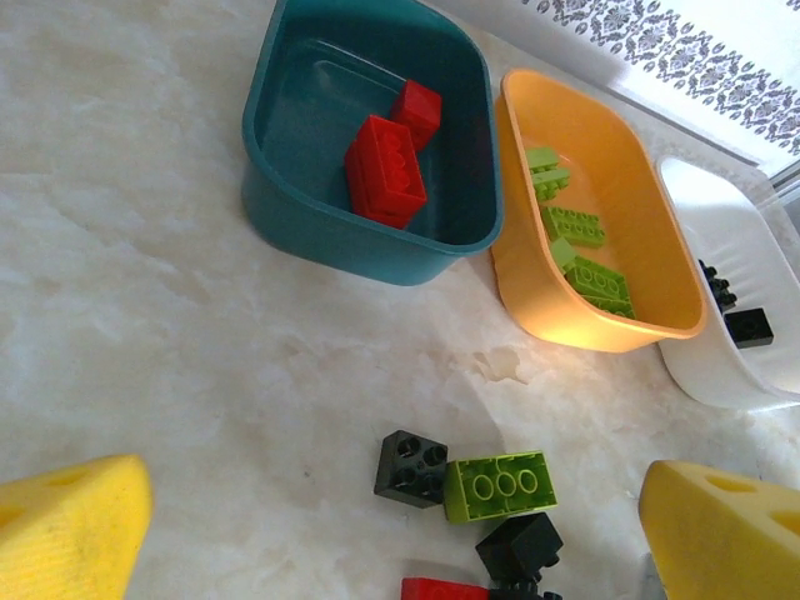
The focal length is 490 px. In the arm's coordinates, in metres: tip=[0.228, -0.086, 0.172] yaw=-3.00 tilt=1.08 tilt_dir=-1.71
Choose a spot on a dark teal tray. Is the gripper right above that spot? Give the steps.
Dark teal tray: at (338, 59)
Going straight down, the gripper lands at: (227, 551)
Error right in the image: about 0.020 m
Error up in the image: about 0.370 m
Image right, in the arm's axes = (cos(yaw), sin(yaw)) = (cos(-3.00), sin(-3.00)) = (-0.990, -0.141)
Image up, in the arm's axes = (-sin(yaw), cos(yaw)) = (0.141, -0.990)
Move = error right * image right + error up * image up = 0.020 * (-0.990, -0.141) + 0.370 * (0.141, -0.990) = (0.032, -0.369) m
Target = tip + move = (0.228, -0.086) + (0.032, -0.369) = (0.260, -0.455) m
Distance to move = sqrt(0.032^2 + (-0.369)^2) = 0.370 m
Lined up (within 0.02 m)? 0.370 >= 0.02, so no
